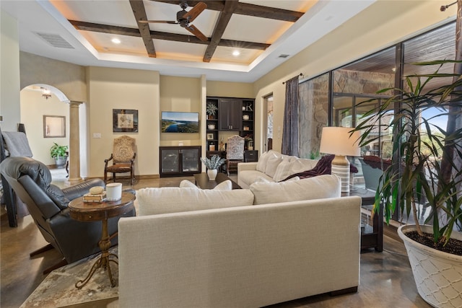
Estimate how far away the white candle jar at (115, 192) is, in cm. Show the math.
Edge pixels: (114, 182), (114, 201)
Physical span ≈ 14.8 cm
Span in pixels = 201 - 182 = 19 px
Focal length ≈ 220 px
Distance = focal length × physical span / span in pixels = 220 × 14.8 / 19 = 171.4 cm
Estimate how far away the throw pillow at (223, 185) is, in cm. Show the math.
Edge pixels: (213, 188), (232, 188)
Physical span ≈ 14.5 cm
Span in pixels = 232 - 213 = 19 px
Distance = focal length × physical span / span in pixels = 220 × 14.5 / 19 = 167.9 cm
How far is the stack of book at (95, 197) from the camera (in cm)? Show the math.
Edge pixels: (82, 197), (105, 197)
Physical span ≈ 18.1 cm
Span in pixels = 105 - 82 = 23 px
Distance = focal length × physical span / span in pixels = 220 × 18.1 / 23 = 173.1 cm
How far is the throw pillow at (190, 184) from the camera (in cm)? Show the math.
Edge pixels: (179, 187), (198, 188)
Physical span ≈ 15.3 cm
Span in pixels = √((198 - 179)² + (188 - 187)²) = 19 px
Distance = focal length × physical span / span in pixels = 220 × 15.3 / 19 = 177.2 cm
